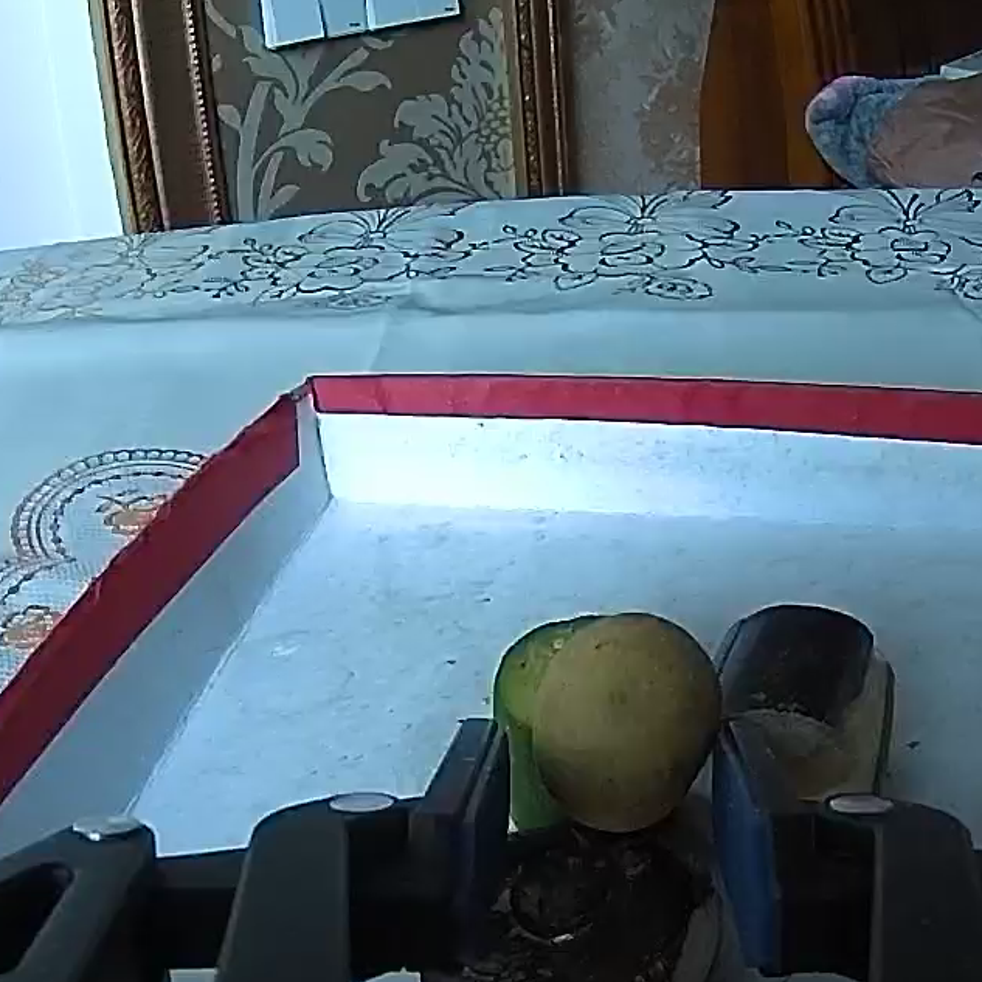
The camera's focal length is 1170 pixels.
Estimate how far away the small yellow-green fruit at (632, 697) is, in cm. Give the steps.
True size ≈ 3.1 cm
Edge pixels: (572, 818), (670, 622)
Apparent size = √((670 - 572)² + (818 - 622)²) = 219 px
Depth = focal length · true size / apparent size = 1170 · 3.1 / 219 = 16.6 cm
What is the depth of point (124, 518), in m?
0.300
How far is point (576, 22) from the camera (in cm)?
104.5
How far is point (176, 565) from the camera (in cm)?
23.4
